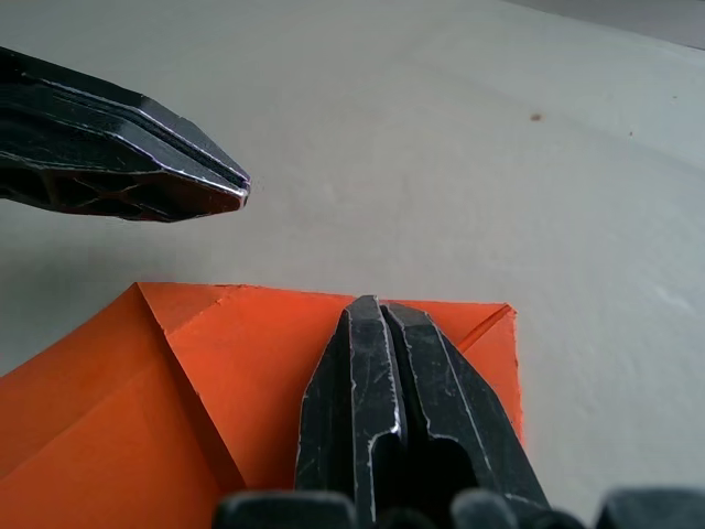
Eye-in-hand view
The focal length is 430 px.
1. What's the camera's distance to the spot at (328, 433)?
6.1 centimetres
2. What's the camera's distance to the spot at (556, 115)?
14.7 centimetres
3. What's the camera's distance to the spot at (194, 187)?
10.2 centimetres
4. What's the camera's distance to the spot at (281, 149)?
15.5 centimetres
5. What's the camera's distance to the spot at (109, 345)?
10.7 centimetres
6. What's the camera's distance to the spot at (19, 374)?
10.5 centimetres
